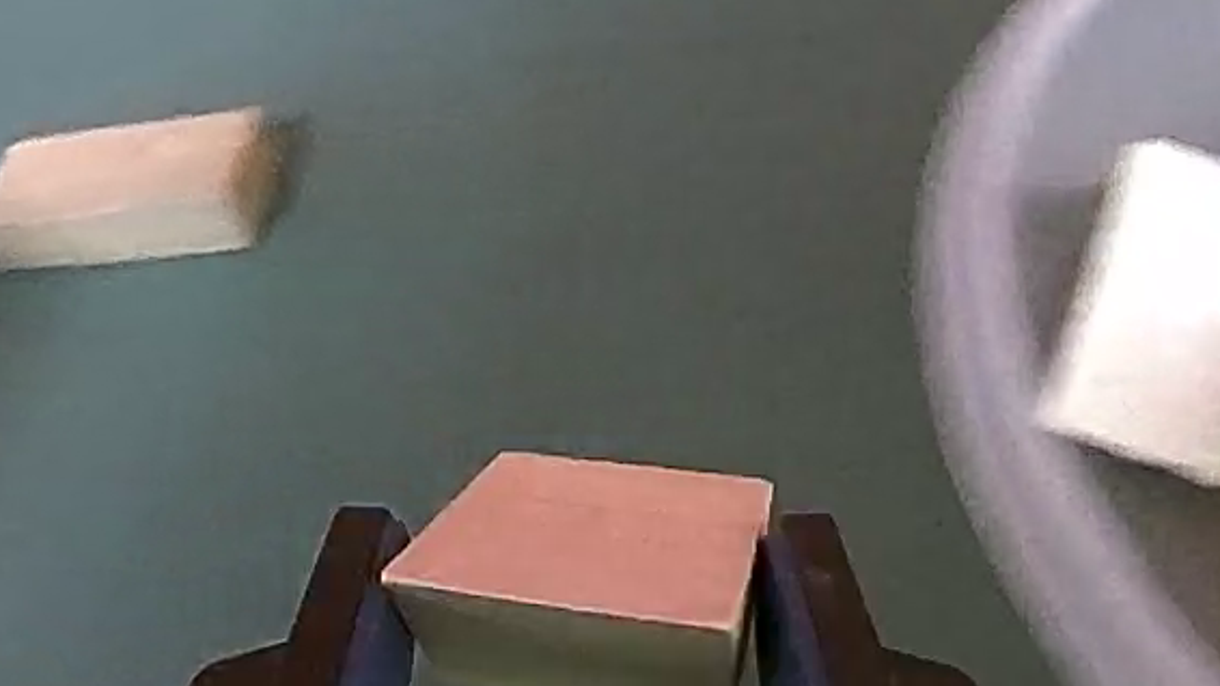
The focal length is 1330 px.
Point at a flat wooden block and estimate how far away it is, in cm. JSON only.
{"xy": [585, 577], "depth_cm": 11.1}
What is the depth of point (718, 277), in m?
0.224
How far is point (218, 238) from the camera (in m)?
0.248
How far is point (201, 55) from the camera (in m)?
0.307
